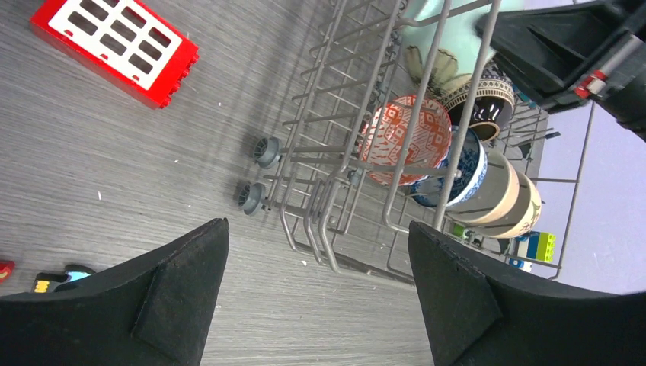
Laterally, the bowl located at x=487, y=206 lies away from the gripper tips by 0.22 metres right.
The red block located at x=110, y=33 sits 0.23 metres from the gripper's fingertips.
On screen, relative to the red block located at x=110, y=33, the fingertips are lower.
